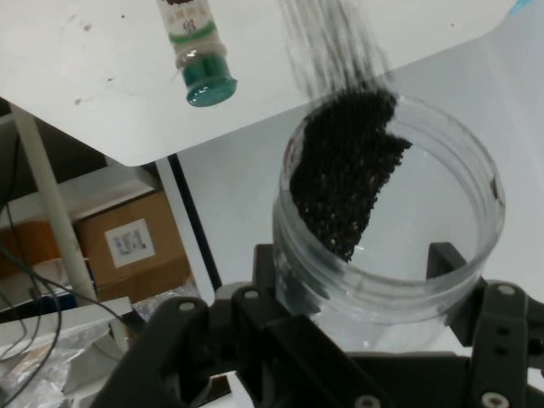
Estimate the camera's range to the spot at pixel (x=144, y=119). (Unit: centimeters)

About 65.7 centimeters.

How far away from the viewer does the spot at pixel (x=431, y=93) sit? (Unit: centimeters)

That's 103.4 centimeters.

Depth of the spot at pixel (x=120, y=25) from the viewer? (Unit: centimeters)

Roughly 44.6 centimeters.

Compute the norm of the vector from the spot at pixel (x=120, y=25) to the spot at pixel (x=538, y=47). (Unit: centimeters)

My estimate is 83.7 centimeters.

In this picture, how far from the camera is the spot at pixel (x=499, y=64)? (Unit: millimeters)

That's 1012 millimeters.

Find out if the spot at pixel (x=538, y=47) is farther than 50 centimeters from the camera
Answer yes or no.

yes

